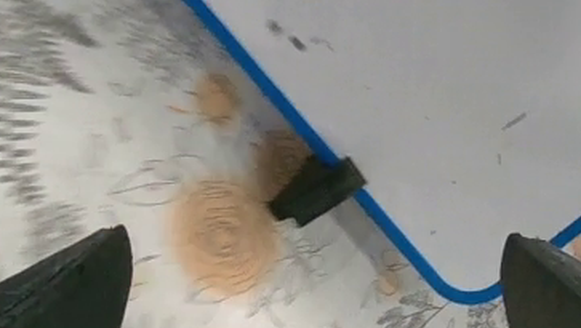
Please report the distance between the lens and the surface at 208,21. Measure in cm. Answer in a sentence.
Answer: That's 25.8 centimetres.
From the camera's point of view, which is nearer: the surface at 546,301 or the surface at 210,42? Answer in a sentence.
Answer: I'd say the surface at 546,301.
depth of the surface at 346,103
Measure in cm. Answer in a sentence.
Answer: It's about 26.2 centimetres away.
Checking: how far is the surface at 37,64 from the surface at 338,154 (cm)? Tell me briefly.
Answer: Around 11.3 centimetres, point to point.
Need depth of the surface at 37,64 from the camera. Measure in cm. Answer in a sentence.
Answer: I'd estimate 24.4 centimetres.
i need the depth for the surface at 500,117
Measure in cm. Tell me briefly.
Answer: 26.3 centimetres.
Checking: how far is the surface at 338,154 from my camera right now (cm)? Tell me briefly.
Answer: 26.6 centimetres or so.
